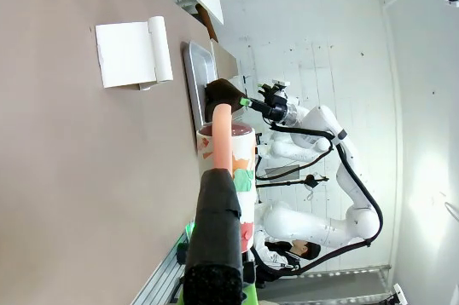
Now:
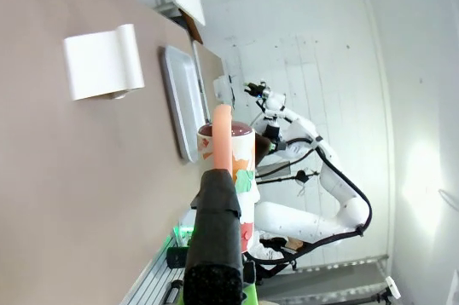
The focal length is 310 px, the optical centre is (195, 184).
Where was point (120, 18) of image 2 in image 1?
[148, 10]
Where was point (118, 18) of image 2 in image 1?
[146, 10]
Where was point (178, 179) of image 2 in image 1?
[195, 175]
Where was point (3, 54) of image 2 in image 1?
[38, 35]
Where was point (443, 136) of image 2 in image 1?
[452, 149]
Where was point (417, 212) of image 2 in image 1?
[422, 224]
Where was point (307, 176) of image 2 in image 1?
[316, 181]
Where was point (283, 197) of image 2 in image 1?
[291, 201]
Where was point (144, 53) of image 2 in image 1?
[169, 47]
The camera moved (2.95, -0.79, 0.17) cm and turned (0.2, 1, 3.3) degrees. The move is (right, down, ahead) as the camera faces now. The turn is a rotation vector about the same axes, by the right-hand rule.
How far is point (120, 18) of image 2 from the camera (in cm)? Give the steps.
Match in image 1: (148, 10)
Lens distortion: too large to triangulate
Depth by eye: about 60.7 cm
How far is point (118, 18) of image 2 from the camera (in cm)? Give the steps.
Match in image 1: (146, 10)
Lens distortion: too large to triangulate
Depth by eye: about 59.6 cm
